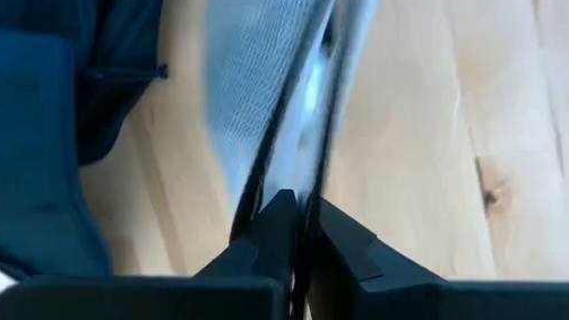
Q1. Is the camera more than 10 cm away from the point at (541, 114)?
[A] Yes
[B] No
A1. A

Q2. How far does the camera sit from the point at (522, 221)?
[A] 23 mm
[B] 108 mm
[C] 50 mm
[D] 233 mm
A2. D

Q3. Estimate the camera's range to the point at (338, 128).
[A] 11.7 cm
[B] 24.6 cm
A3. B

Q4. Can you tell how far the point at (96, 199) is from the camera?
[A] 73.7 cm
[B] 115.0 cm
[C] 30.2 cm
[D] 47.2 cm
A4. C

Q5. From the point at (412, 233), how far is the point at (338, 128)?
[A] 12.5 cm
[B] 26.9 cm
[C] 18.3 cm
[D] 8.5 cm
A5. D

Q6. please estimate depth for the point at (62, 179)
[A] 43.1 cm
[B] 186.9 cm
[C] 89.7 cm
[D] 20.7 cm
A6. D

